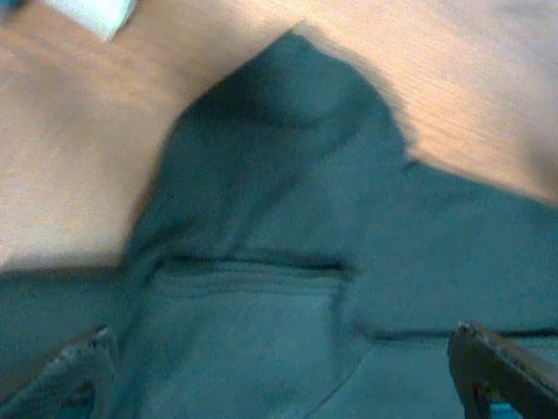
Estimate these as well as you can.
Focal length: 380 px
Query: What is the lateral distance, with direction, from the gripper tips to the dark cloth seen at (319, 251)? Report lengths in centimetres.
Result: right by 2.8 centimetres
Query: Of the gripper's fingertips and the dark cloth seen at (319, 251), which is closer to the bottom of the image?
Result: the gripper's fingertips
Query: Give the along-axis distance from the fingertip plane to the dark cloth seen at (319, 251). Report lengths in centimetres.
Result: approx. 18.5 centimetres
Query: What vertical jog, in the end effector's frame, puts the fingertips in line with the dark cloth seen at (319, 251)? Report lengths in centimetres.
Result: down by 9.0 centimetres
